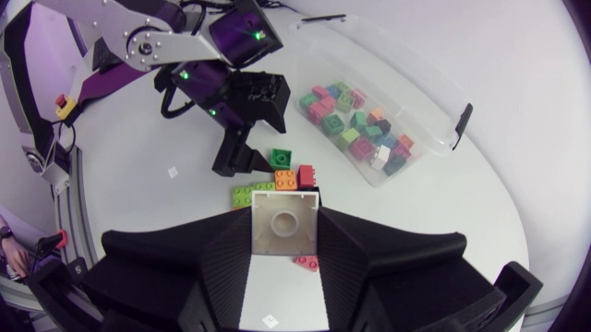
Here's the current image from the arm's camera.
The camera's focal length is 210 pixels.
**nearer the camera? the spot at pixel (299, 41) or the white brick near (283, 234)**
the white brick near (283, 234)

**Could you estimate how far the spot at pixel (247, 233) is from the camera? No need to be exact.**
about 9 centimetres

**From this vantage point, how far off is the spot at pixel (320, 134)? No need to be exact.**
about 39 centimetres

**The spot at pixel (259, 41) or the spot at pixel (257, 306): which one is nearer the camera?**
the spot at pixel (259, 41)

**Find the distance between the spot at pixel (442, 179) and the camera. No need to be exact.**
about 36 centimetres

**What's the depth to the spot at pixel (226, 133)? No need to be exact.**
about 25 centimetres

